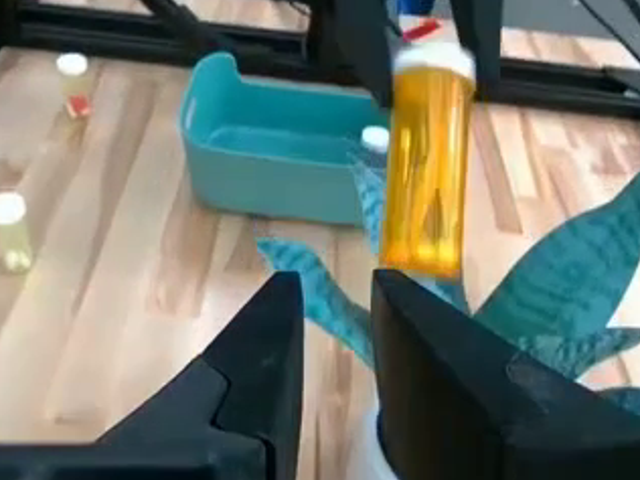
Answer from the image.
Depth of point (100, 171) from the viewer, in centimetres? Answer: 57.6
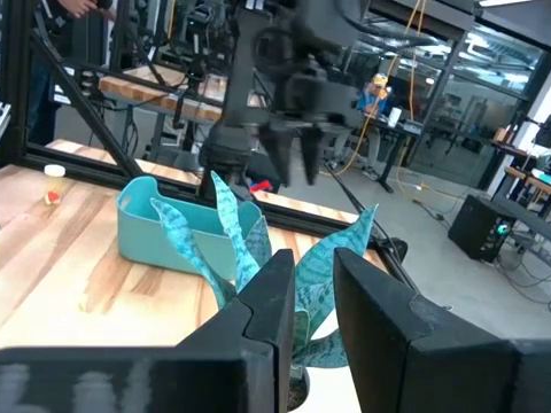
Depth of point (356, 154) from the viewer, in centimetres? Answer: 462.2
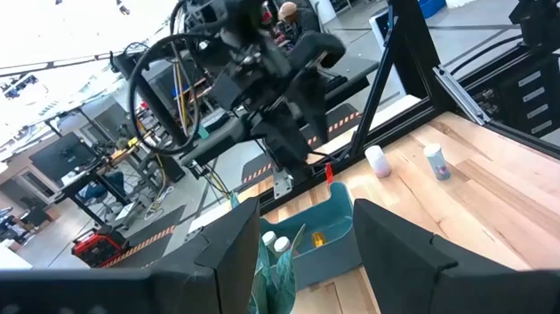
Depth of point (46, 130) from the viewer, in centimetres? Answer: 436.8
